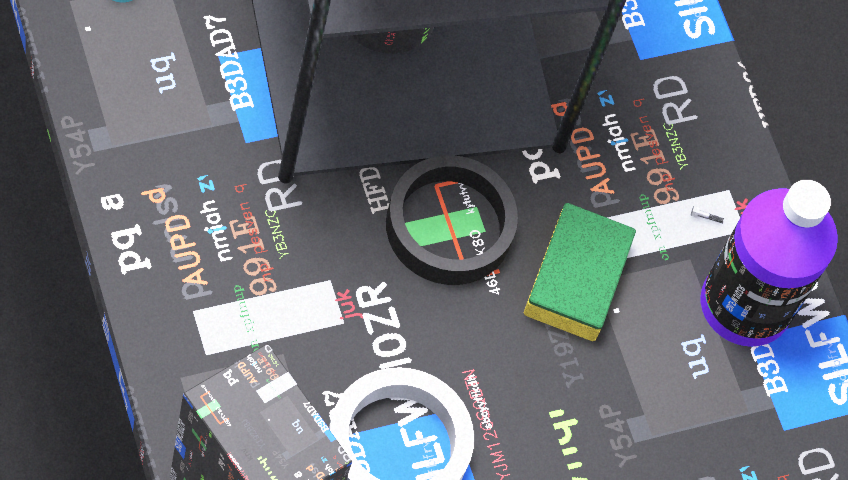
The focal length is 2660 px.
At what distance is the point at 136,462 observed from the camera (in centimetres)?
253.5

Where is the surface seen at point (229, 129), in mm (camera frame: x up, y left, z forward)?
(82, 145, 1975)

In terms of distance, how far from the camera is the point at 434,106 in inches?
78.82

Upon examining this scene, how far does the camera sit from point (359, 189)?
1968 mm

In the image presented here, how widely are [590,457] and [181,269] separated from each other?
0.324m

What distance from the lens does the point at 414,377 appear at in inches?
74.09

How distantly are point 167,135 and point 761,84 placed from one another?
1.019 m

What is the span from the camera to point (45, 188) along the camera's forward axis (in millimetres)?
2647

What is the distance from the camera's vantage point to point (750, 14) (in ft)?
9.370

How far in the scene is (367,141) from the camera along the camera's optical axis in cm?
198.1

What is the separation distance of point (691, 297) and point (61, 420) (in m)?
0.802

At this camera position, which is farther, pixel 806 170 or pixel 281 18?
pixel 806 170

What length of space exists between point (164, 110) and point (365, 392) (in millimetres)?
274

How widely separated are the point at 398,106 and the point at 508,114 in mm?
84

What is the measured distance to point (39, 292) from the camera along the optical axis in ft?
8.520

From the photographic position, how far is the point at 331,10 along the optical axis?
1.789 m

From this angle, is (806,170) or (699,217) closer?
(699,217)

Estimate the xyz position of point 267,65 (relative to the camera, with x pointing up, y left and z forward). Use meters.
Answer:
(0.131, 0.118, 1.997)

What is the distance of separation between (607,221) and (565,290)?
67mm

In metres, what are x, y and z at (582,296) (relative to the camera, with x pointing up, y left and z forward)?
(-0.041, -0.115, 1.924)
